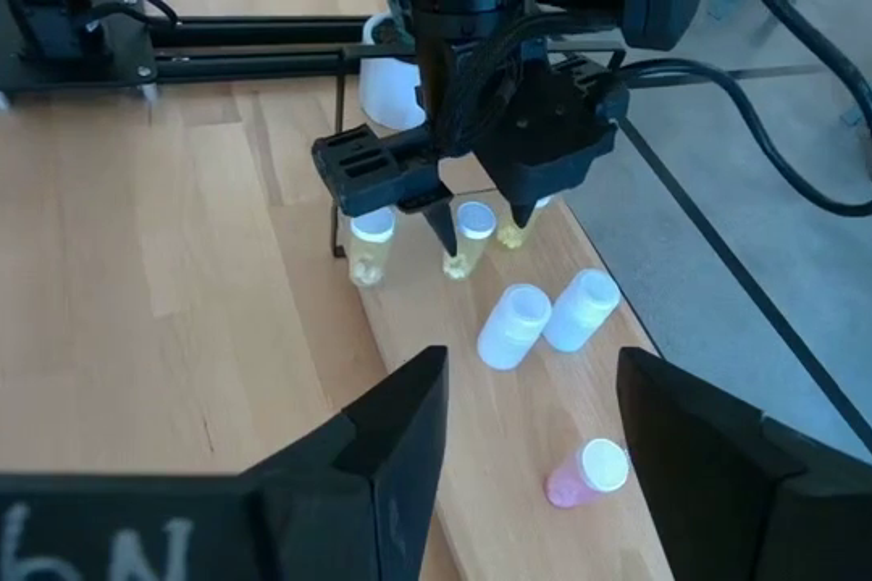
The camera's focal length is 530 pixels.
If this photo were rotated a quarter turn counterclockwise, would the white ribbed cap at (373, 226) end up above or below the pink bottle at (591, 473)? below
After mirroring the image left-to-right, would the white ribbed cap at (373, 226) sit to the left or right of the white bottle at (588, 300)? right
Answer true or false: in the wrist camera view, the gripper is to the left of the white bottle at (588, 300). true
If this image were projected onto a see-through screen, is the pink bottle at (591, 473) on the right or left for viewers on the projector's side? right
